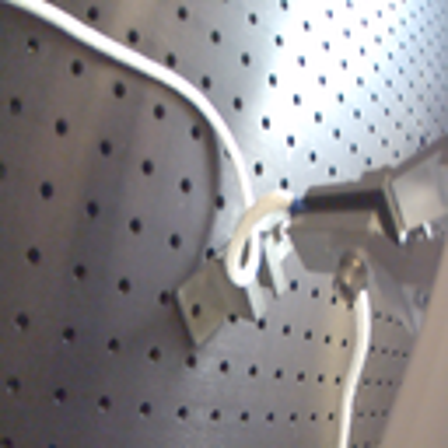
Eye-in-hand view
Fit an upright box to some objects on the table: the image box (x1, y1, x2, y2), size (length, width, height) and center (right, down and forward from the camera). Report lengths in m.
1. gray metal bracket: [178, 259, 266, 346], [0.037, 0.029, 0.029], [-0.002, 0.033, 0.207] m

